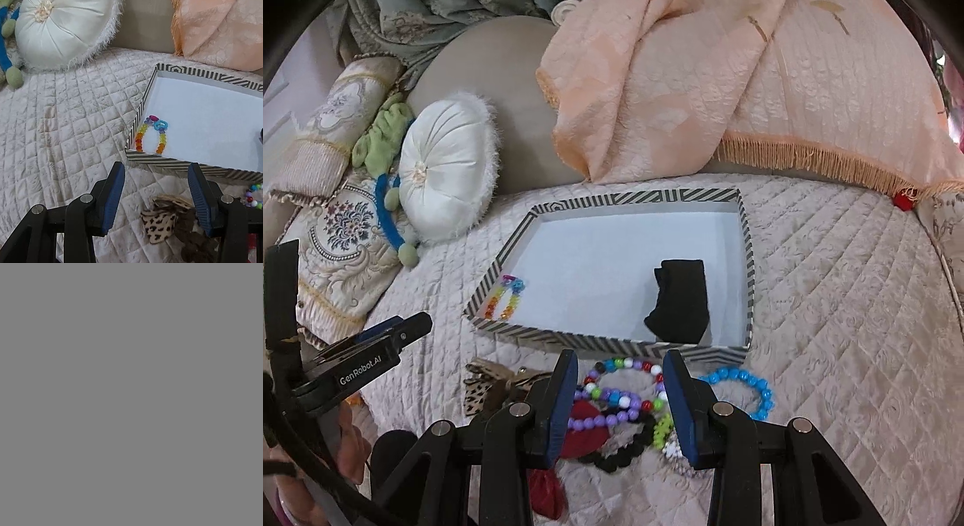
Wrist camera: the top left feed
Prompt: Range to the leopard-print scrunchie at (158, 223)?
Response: 185 millimetres

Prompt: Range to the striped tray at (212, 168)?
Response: 202 millimetres

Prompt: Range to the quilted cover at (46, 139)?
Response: 293 millimetres

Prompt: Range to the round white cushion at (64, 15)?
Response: 344 millimetres

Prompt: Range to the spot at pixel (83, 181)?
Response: 241 millimetres

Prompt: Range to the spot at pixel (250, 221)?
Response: 57 millimetres

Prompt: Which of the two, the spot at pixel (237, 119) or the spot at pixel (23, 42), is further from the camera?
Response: the spot at pixel (23, 42)

